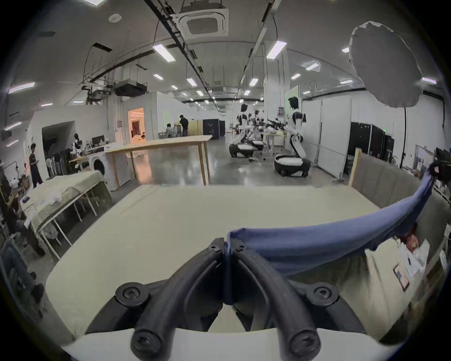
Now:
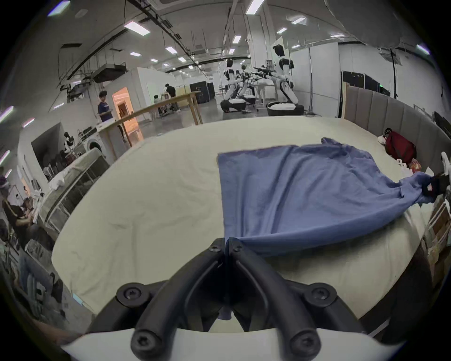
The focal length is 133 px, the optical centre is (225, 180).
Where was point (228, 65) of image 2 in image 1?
[242, 110]
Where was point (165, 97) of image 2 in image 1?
[178, 128]
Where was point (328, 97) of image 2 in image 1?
[335, 151]
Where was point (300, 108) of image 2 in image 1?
[307, 163]
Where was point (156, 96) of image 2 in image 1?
[168, 125]
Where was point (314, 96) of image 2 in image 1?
[321, 149]
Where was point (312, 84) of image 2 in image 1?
[320, 135]
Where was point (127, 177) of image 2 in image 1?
[127, 242]
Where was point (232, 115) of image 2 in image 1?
[239, 160]
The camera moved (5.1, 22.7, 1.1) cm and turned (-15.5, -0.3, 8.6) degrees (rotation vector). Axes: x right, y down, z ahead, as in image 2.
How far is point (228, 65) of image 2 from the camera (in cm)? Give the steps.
Same point in image 1: (242, 110)
Lens distortion: too large to triangulate
Depth by eye ≈ 271.5 cm
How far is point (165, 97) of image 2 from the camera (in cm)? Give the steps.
Same point in image 1: (178, 128)
Lens distortion: too large to triangulate
Depth by eye ≈ 506.4 cm
